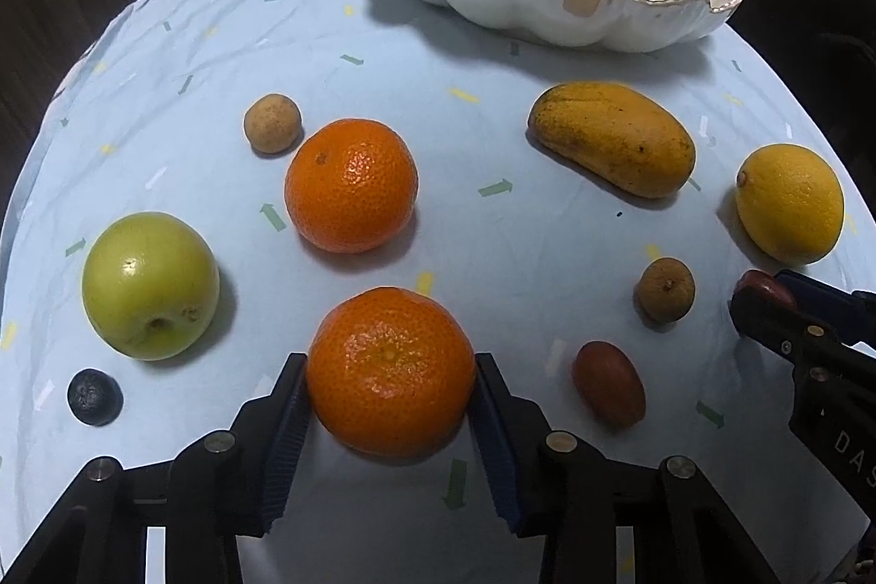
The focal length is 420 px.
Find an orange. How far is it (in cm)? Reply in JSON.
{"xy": [392, 367], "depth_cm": 9.2}
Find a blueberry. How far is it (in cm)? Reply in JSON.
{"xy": [94, 397], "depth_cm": 11.5}
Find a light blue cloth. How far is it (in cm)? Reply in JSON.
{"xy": [535, 266], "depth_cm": 14.3}
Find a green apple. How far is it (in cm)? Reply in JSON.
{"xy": [150, 281], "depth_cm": 10.6}
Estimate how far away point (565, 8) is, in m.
0.161
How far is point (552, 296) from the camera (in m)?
0.137
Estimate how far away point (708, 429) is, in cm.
10.6
